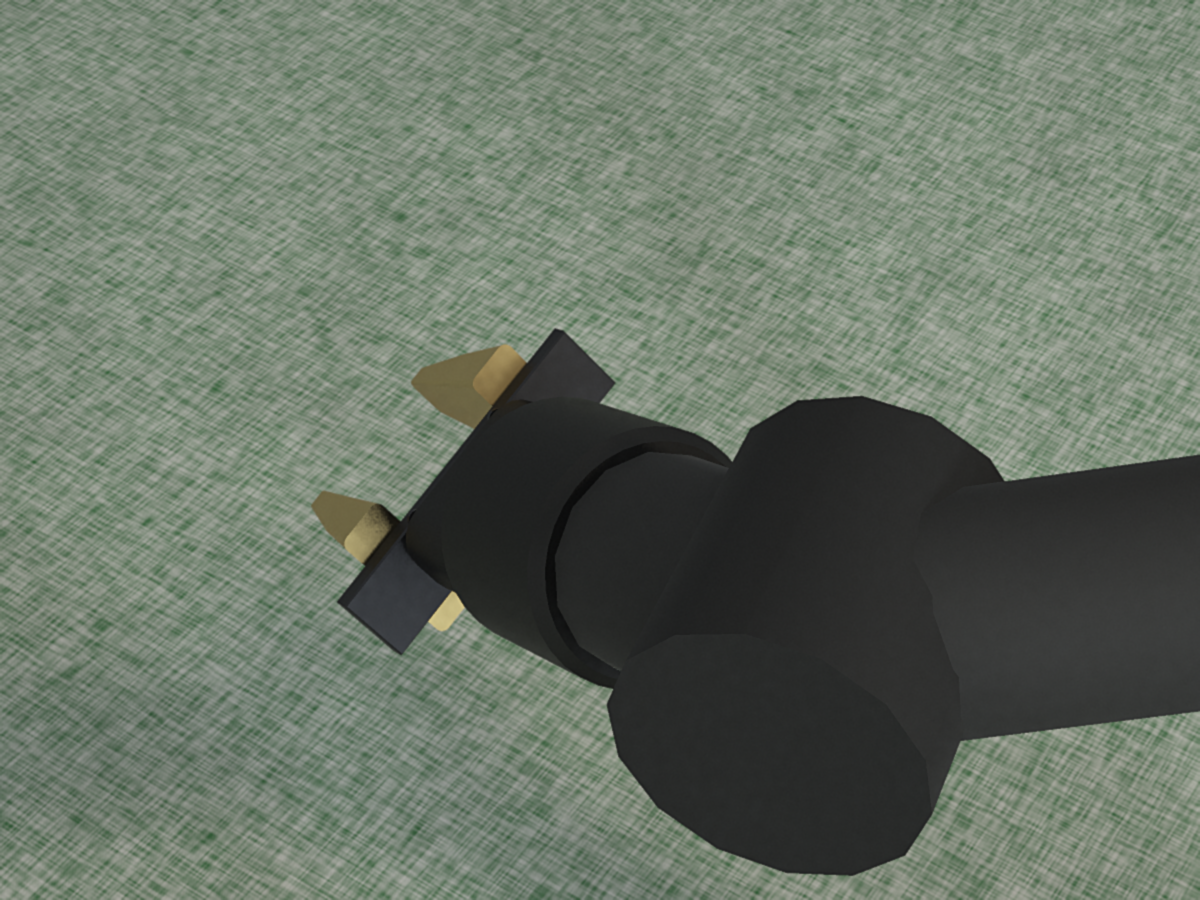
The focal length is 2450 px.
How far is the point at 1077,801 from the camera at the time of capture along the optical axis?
1.074m

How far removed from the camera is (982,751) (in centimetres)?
109.3

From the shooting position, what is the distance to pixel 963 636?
1.584 ft

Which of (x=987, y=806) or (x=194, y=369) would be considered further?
(x=194, y=369)

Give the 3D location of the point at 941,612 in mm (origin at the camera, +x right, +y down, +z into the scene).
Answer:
(67, 32, 483)

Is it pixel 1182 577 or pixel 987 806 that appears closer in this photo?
pixel 1182 577

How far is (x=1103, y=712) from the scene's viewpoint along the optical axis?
19.36 inches

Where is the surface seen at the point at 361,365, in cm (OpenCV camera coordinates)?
(-12.3, -4.4, 126.5)

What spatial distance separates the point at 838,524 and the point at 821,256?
868 millimetres

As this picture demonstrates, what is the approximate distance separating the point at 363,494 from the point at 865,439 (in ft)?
2.333

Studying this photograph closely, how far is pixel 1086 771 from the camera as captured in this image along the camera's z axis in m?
1.086

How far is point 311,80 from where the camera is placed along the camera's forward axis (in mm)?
1446

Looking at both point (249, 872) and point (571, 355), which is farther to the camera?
point (249, 872)

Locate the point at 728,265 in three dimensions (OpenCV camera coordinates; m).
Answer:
(0.070, -0.100, 1.335)

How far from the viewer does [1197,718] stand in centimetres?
111.1

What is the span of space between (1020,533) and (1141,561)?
0.024 metres

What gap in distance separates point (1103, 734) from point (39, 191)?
2.148 feet

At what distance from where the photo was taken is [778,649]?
465mm

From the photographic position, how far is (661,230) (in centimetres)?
135.5

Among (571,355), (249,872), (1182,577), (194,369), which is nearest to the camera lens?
(1182,577)

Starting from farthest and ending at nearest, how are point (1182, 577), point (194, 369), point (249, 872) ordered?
point (194, 369)
point (249, 872)
point (1182, 577)

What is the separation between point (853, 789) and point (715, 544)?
5.6 cm

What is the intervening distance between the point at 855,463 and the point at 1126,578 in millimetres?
60
